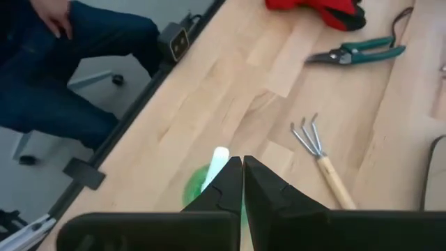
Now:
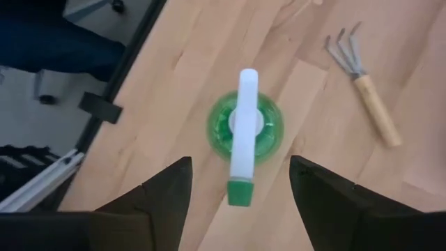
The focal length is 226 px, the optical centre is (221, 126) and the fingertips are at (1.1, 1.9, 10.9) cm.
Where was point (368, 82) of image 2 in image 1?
[328, 163]
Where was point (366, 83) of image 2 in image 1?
[326, 163]
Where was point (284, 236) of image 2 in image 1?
out of view
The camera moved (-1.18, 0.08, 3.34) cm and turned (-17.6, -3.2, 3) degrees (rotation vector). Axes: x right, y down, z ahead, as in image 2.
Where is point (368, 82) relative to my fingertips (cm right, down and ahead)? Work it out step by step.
Same point in image 1: (328, 163)
Lens distortion: small
With the camera's turn undone = (328, 163) rotated by (17.6, 3.2, -3) degrees = (344, 87)
Disparity in x = 344 − 368 = -24 px
Pixels from centre = 344 − 221 = 123 px
Depth = (focal length × move right − pixels from centre × move ahead) / disparity = (226 × (-1.18) − 123 × 3.34) / (-24) = (-266.68 − 410.82) / (-24) = -677.5 / (-24) = 28.2 cm
Right of the camera ≈ 18.6 cm
Down from the camera ≈ -5.6 cm
Offset = (right, down, depth) − fingertips = (18.6, -5.6, 28.2) − (1.1, 1.9, 10.9) = (17.5, -7.5, 17.3) cm
Would the fingertips close on that exact spot? no
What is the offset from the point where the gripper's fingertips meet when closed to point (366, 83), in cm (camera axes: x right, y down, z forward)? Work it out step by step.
Same point in image 1: (326, 163)
Lens distortion: small
With the camera's turn undone = (326, 163) rotated by (17.6, 3.2, -3) degrees = (342, 87)
Disparity in x = 342 − 366 = -24 px
Pixels from centre = 342 − 221 = 121 px
Depth = (focal length × move right − pixels from centre × move ahead) / disparity = (226 × (-1.18) − 121 × 3.34) / (-24) = (-266.68 − 404.14) / (-24) = -670.82 / (-24) = 28.0 cm
Right of the camera ≈ 18.2 cm
Down from the camera ≈ -5.4 cm
Offset = (right, down, depth) − fingertips = (18.2, -5.4, 28.0) − (1.1, 1.9, 10.9) = (17.1, -7.3, 17.1) cm
Would the fingertips close on that exact spot? no
